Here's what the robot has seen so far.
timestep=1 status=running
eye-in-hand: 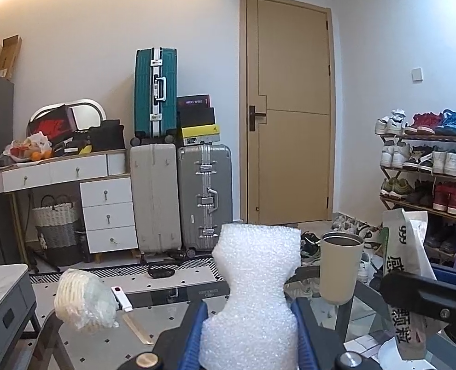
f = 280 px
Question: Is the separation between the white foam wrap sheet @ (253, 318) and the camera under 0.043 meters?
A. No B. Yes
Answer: A.

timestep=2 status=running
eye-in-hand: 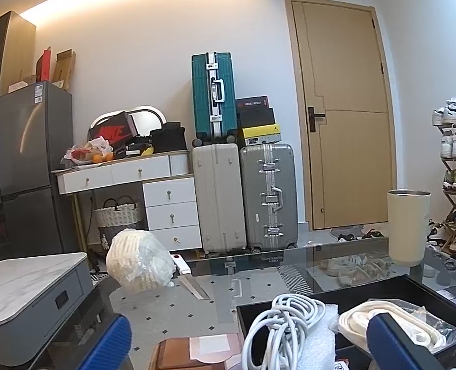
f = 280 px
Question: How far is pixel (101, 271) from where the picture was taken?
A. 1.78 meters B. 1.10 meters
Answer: A.

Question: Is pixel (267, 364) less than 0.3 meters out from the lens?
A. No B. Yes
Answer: B.

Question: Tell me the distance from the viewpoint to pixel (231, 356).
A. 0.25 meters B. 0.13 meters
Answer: A.

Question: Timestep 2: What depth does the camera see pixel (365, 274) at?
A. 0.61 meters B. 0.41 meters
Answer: B.

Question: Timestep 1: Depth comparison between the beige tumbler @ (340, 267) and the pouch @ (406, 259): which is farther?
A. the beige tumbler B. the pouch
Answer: A.

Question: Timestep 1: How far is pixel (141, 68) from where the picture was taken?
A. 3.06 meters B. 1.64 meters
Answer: B.

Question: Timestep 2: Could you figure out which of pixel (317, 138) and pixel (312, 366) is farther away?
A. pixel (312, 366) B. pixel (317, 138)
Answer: B.

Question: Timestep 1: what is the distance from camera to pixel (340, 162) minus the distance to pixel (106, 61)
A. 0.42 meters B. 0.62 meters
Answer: B.

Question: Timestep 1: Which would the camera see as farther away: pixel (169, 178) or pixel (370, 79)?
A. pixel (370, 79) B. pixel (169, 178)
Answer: A.

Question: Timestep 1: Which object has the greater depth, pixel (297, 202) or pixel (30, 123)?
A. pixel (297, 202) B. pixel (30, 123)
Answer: A.

